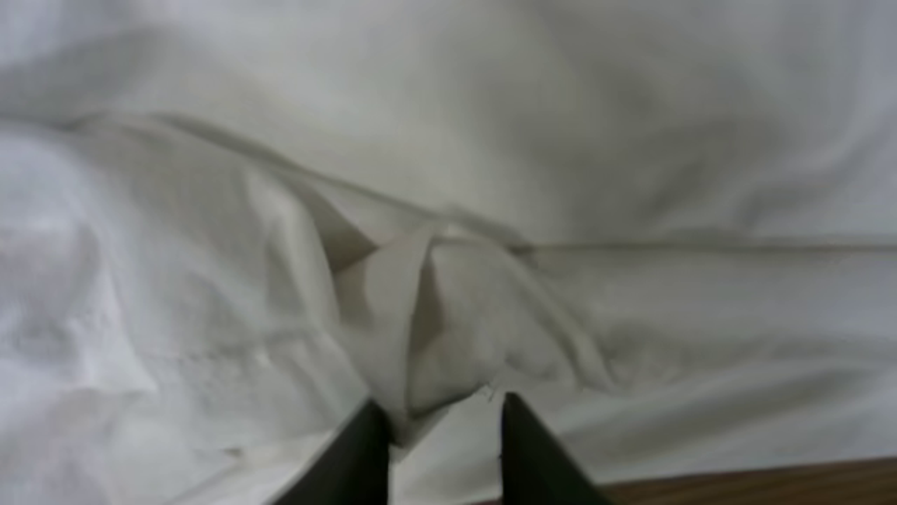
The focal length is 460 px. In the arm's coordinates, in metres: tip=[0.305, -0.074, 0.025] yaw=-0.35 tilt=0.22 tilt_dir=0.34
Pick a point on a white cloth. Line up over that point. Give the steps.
White cloth: pixel (428, 204)
Where the gripper would land: (426, 342)
Error right in the image ≈ 0.001 m
Error up in the image ≈ 0.037 m
Image right, in the arm's axes = (cos(yaw), sin(yaw)) = (cos(-0.35), sin(-0.35)) = (0.939, -0.343)
Image up, in the arm's axes = (-sin(yaw), cos(yaw)) = (0.343, 0.939)
Move = error right × image right + error up × image up = 0.001 × (0.939, -0.343) + 0.037 × (0.343, 0.939) = (0.014, 0.034) m
Target = tip + move = (0.305, -0.074) + (0.014, 0.034) = (0.319, -0.040) m
Length of the move = √(0.014² + 0.034²) = 0.037 m
Lined up to begin with (within 0.02 m)? 0.037 ≥ 0.02, so no
